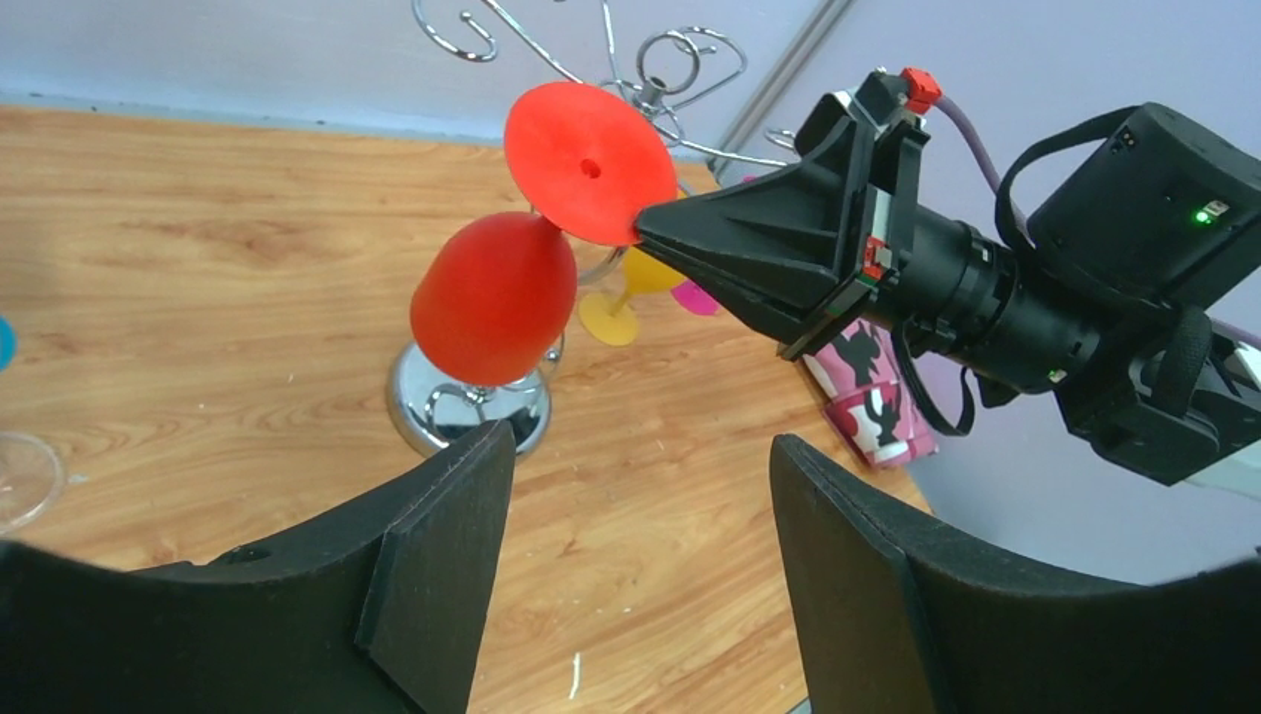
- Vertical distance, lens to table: 49.1 centimetres
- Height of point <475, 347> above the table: 23.0 centimetres
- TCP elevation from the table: 37.8 centimetres
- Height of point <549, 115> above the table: 35.7 centimetres
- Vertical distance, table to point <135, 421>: 0.0 centimetres
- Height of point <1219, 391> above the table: 41.8 centimetres
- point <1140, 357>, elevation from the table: 40.9 centimetres
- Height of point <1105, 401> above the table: 38.9 centimetres
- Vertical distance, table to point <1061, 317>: 40.1 centimetres
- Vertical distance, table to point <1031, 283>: 40.2 centimetres
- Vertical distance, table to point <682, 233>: 35.4 centimetres
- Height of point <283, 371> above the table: 0.0 centimetres
